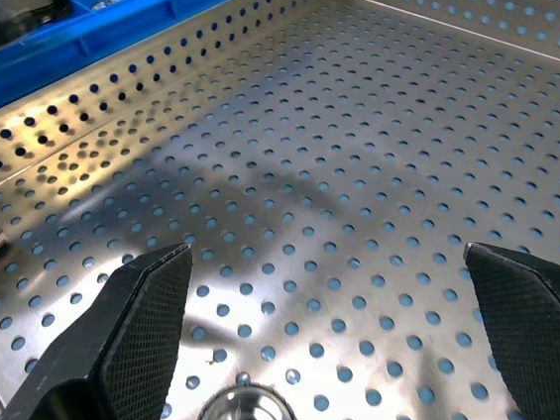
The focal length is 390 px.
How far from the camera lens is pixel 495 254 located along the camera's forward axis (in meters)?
0.089

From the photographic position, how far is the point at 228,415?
140 millimetres

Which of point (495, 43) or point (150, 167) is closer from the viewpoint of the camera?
point (150, 167)

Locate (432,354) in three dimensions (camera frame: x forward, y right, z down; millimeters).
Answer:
(163, 65, 61)

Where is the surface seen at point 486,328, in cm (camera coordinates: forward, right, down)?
(9.2, 4.9, 2.8)

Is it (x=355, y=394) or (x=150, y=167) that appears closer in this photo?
(x=355, y=394)

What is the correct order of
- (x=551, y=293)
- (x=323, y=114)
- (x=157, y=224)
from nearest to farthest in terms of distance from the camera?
(x=551, y=293), (x=157, y=224), (x=323, y=114)

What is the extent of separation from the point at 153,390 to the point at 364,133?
0.703 ft

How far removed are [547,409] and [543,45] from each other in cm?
31.2

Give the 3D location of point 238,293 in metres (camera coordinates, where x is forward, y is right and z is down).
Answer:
(0.188, -0.020, 0.040)

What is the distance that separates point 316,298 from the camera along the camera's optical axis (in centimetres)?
18.4

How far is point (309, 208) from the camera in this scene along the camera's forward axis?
0.218 meters

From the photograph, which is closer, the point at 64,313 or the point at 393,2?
the point at 64,313

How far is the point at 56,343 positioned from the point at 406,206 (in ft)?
0.609

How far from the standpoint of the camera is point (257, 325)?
0.178 metres

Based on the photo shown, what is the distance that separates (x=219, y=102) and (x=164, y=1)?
0.078 m

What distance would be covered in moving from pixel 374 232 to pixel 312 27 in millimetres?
230

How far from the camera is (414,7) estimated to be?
348 millimetres

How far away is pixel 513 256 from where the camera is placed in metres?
0.085

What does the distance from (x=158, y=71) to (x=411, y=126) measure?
0.612ft

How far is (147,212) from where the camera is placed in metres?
0.225

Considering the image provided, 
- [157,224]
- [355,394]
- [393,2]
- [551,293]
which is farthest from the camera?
[393,2]

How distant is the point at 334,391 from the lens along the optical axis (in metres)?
0.157
